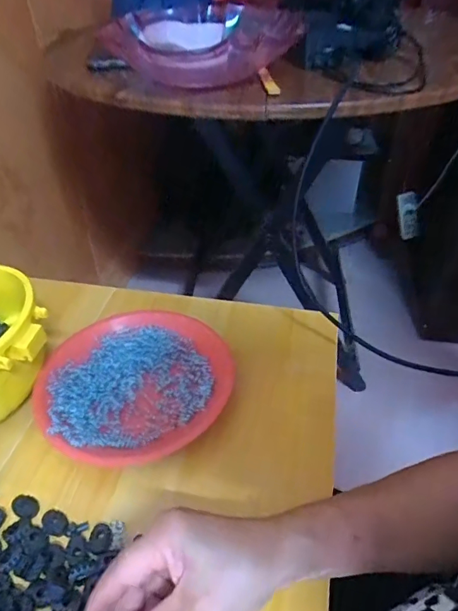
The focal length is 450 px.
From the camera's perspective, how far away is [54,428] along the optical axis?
420mm

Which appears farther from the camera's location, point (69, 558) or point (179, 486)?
point (179, 486)

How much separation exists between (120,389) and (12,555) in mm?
166

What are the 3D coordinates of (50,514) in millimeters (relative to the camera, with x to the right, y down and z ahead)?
(-148, 172, 379)

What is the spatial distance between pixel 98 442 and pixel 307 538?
0.22m

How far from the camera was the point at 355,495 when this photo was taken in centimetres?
31.5

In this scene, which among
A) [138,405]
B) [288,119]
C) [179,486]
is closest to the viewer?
[179,486]

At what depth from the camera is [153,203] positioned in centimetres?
130.4

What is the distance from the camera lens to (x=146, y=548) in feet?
0.89

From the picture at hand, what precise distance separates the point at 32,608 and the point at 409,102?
0.60m

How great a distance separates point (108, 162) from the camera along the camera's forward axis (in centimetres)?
114.9

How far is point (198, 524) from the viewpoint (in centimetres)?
27.5

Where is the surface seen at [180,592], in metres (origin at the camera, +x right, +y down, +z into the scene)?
(-0.027, 0.162, 0.260)

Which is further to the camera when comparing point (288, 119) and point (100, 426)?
point (288, 119)

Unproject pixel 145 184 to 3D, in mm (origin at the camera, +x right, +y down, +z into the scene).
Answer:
(-228, -331, 1234)

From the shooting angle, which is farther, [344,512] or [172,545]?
[344,512]

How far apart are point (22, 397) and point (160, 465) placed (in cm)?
16.4

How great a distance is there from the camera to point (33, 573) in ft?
1.13

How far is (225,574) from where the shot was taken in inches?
10.33

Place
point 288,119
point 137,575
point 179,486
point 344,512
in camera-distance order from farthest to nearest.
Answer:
1. point 288,119
2. point 179,486
3. point 344,512
4. point 137,575

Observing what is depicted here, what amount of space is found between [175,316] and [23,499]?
240mm

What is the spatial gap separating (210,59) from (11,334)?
0.39 meters

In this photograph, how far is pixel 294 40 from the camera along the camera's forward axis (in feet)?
1.93
